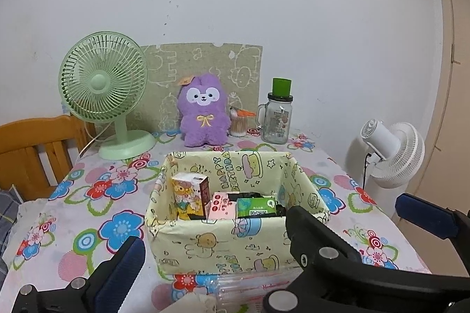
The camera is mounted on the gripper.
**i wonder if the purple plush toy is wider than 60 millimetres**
Yes.

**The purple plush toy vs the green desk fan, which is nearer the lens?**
The green desk fan.

